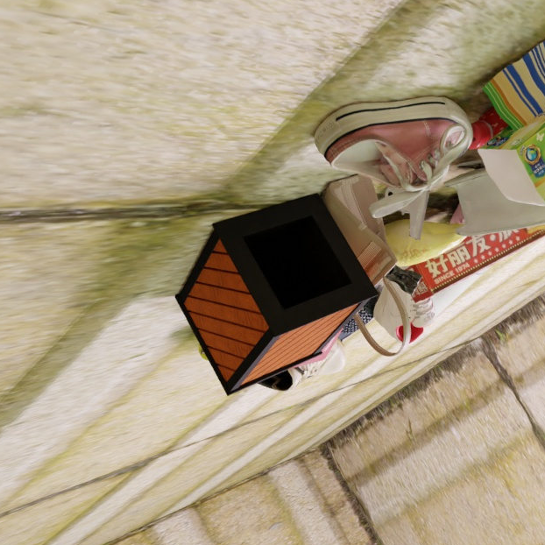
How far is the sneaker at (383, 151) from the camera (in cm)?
84.8
